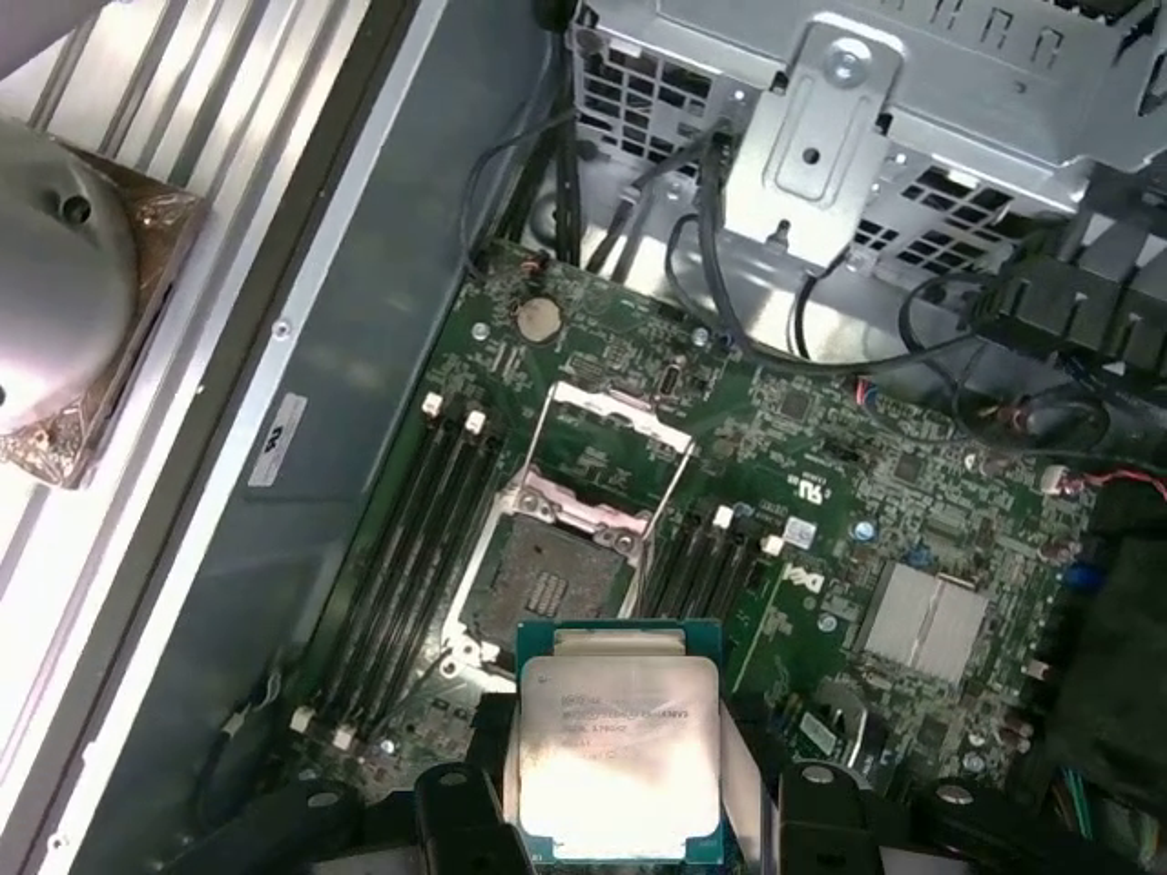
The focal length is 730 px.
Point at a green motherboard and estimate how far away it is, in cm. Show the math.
Pixel: (872, 566)
Endpoints: (375, 493), (1025, 747)
Apparent size = √((1025 - 375)² + (747 - 493)²) = 698 px
Actual size ≈ 30.6 cm
Depth = focal length × actual size / apparent size = 730 × 30.6 / 698 = 32.0 cm
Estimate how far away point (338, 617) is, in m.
0.325
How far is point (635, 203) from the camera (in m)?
0.348
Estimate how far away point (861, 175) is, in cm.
25.3
